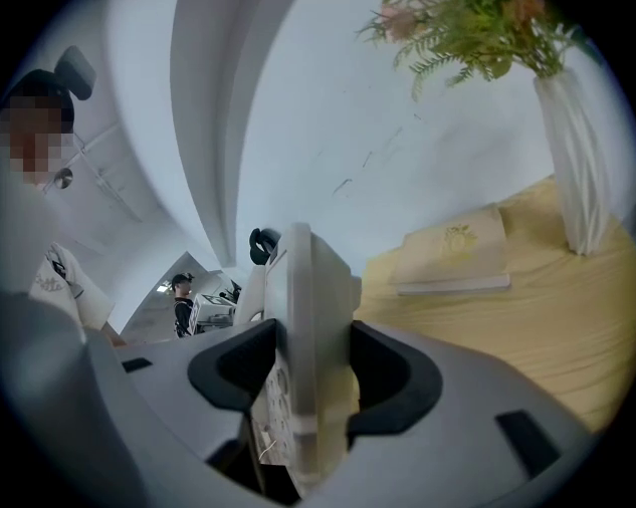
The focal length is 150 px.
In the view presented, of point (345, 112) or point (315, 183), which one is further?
point (315, 183)

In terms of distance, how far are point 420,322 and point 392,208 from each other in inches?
11.01

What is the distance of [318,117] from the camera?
10.92 inches

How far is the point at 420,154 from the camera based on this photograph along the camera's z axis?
0.239 m

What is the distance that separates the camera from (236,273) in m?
2.480

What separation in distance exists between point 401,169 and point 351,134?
13.5cm

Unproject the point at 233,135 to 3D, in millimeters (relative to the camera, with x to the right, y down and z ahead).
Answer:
(-298, -420, 410)

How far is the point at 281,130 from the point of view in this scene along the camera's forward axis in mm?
337

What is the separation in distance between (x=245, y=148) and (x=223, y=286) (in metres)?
7.633

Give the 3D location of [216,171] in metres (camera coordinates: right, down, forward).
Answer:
(-0.498, -0.406, 0.606)

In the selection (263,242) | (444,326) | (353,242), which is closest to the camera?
(444,326)

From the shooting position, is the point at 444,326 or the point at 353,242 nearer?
the point at 444,326

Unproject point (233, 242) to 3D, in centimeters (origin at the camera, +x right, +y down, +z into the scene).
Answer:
(-81.8, -11.0, 135.7)

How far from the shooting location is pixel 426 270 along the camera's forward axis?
254 mm

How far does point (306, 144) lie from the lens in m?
0.344

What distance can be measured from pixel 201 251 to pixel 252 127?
248.3 cm

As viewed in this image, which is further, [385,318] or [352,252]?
[352,252]

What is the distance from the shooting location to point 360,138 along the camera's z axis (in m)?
0.276

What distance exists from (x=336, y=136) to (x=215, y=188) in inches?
29.20

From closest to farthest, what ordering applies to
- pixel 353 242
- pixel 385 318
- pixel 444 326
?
pixel 444 326 → pixel 385 318 → pixel 353 242

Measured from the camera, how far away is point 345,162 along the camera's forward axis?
0.337 metres

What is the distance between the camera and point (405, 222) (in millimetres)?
375

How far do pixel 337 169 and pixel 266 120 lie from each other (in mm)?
247
